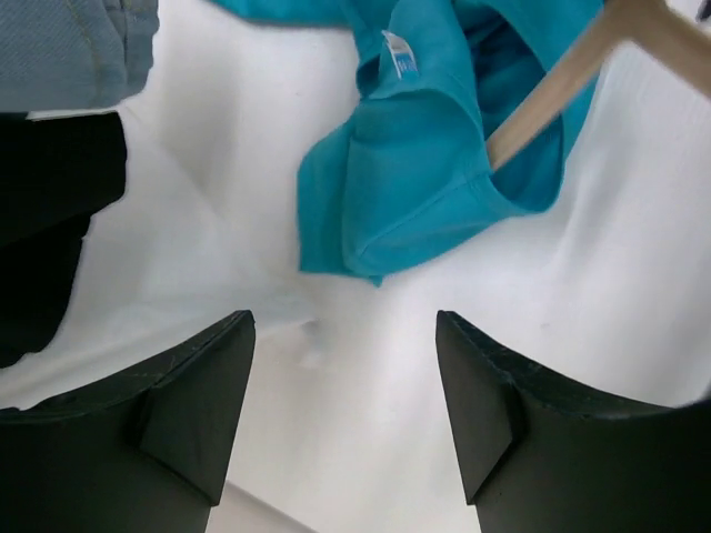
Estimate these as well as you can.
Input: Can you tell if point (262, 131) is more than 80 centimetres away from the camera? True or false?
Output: False.
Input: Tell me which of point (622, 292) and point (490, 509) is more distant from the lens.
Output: Point (622, 292).
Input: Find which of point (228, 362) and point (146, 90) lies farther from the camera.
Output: Point (146, 90).
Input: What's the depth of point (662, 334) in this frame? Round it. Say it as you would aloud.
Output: Thirty centimetres.
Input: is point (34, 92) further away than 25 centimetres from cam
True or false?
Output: False.
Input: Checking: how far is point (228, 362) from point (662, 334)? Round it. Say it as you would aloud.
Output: Thirty-one centimetres.
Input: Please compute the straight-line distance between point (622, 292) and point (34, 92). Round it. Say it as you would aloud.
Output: Thirty-five centimetres.
